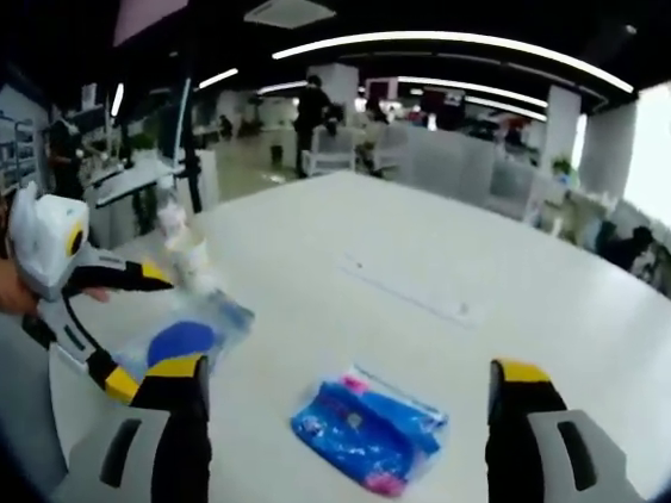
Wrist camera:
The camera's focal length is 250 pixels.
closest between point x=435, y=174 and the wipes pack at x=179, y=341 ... The wipes pack at x=179, y=341
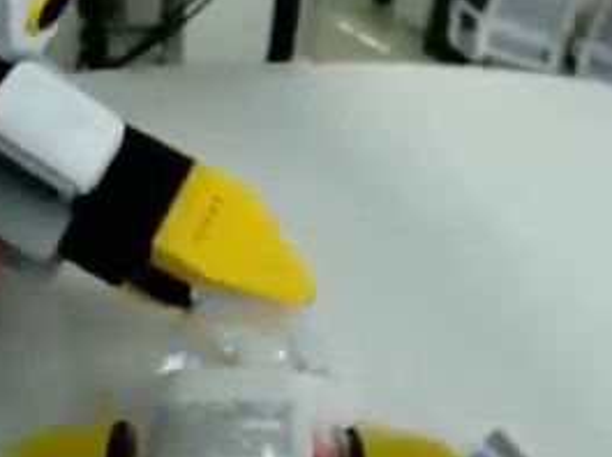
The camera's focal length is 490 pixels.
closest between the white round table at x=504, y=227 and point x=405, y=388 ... Point x=405, y=388
